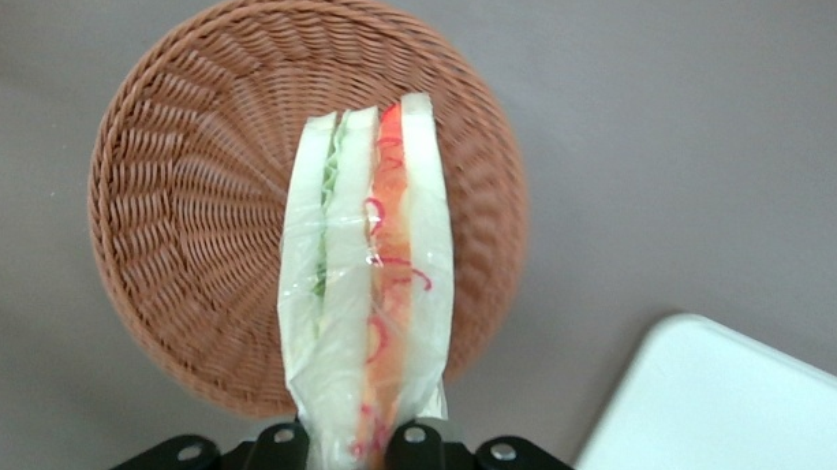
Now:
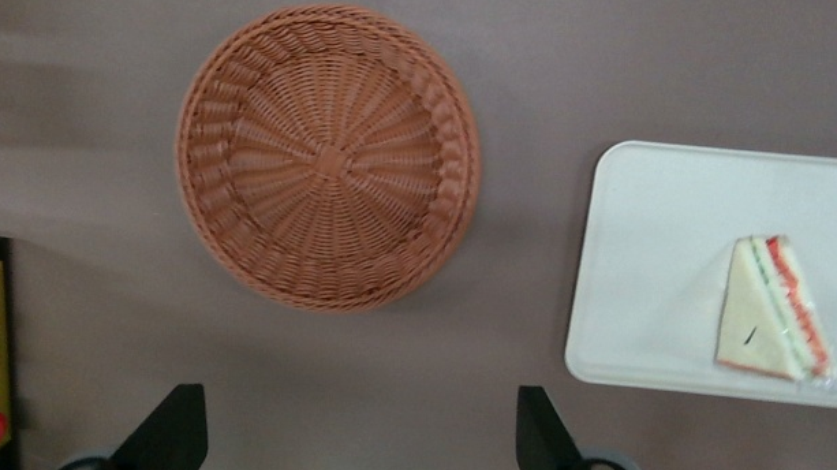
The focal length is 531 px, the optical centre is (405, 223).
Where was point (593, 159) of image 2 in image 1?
[647, 322]
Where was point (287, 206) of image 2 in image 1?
[233, 248]
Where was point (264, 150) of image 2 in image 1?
[228, 165]
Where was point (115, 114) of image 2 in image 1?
[43, 44]
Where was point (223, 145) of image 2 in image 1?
[175, 139]
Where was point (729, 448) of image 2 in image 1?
out of view
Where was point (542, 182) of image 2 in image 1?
[574, 329]
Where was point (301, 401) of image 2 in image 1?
out of view
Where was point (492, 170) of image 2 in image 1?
[516, 292]
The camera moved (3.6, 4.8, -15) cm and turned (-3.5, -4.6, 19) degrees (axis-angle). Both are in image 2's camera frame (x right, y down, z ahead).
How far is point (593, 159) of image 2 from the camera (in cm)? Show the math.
In image 1: (647, 322)
Lens distortion: small
With the camera's turn undone = (647, 322) rotated by (3.5, 4.6, -19) degrees = (713, 199)
Disparity in x = 713 − 593 = 120 px
Pixels from centre = 713 − 405 = 308 px
Depth = (focal length × move right − pixels from centre × move ahead) ÷ disparity = (531 × 3.6 − 308 × (-15)) ÷ 120 = (1911.6 − (-4620)) ÷ 120 = 6531.6 ÷ 120 = 54.4 cm
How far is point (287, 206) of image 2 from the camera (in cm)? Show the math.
In image 1: (233, 248)
Lens distortion: small
With the camera's turn undone = (233, 248) rotated by (3.5, 4.6, -19) degrees = (291, 262)
Disparity in y = 262 − 206 = 56 px
Pixels from centre = 262 − 223 = 39 px
Depth = (focal length × move down − pixels from centre × move ahead) ÷ disparity = (531 × 4.8 − 39 × (-15)) ÷ 56 = (2548.8 − (-585)) ÷ 56 = 3133.8 ÷ 56 = 56.0 cm
